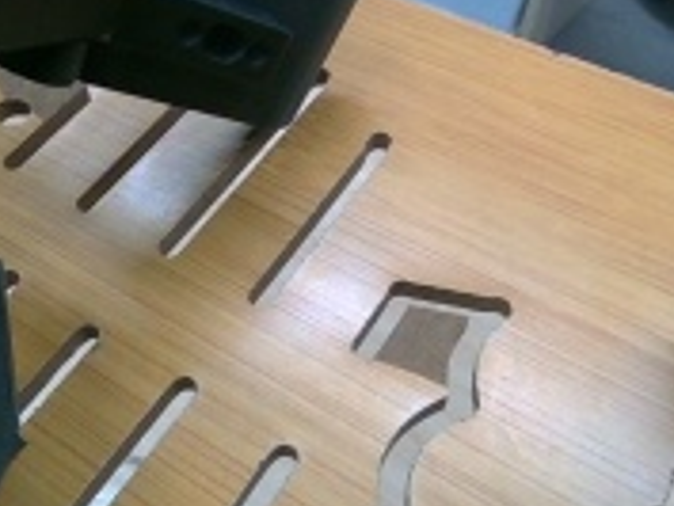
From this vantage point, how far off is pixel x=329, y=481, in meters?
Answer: 0.087 meters
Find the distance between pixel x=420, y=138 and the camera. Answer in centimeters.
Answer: 11.1 centimeters
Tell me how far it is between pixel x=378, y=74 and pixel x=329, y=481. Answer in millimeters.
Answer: 60 millimeters
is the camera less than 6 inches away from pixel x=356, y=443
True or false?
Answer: true
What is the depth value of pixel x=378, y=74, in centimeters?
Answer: 12.0 centimeters
